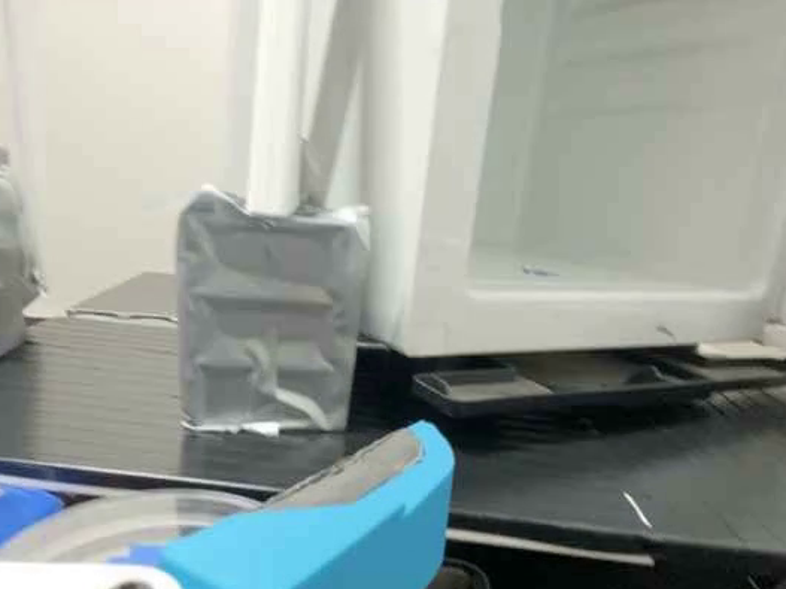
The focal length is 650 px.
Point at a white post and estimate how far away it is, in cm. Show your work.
Location: (270, 179)
Edges: (254, 105), (300, 108)
Size in the image = √((300 − 254)² + (108 − 105)²) = 46 px
Real size ≈ 2.2 cm
Distance = focal length × real size / size in the image = 650 × 2.2 / 46 = 31.1 cm
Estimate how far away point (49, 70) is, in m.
1.065
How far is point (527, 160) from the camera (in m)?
0.657
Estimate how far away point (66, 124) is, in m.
1.082
